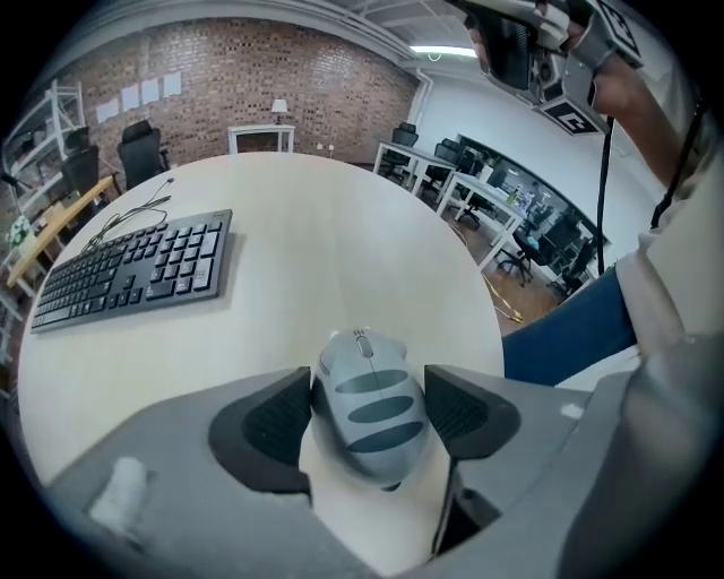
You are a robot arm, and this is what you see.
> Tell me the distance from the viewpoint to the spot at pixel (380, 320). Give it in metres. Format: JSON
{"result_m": 0.158}
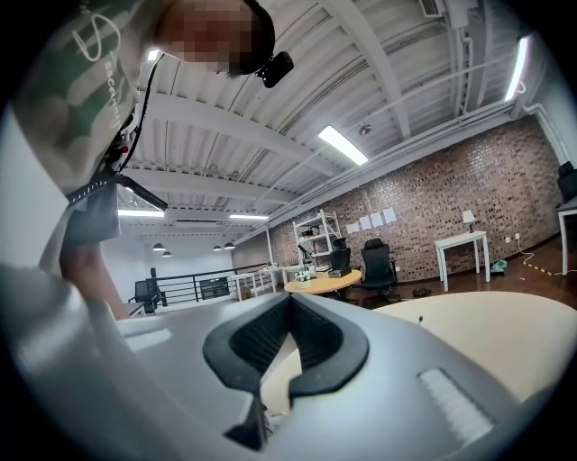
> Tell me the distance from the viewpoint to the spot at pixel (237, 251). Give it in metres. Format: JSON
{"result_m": 5.599}
